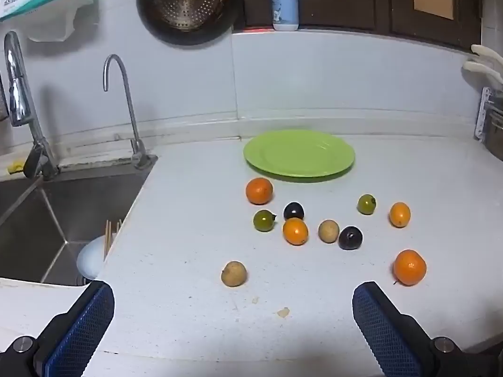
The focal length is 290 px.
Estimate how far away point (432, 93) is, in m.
0.587
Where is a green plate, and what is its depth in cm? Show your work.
Location: (299, 154)
Edges: (243, 155), (355, 155)
Size in the image = 355 - 243 = 112 px
Real size: about 21.5 cm
Distance = focal length * real size / size in the image = 290 * 21.5 / 112 = 55.7 cm
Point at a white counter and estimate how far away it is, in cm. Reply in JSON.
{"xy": [331, 305], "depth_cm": 27.1}
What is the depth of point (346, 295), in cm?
27.9
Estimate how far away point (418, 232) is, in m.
0.346
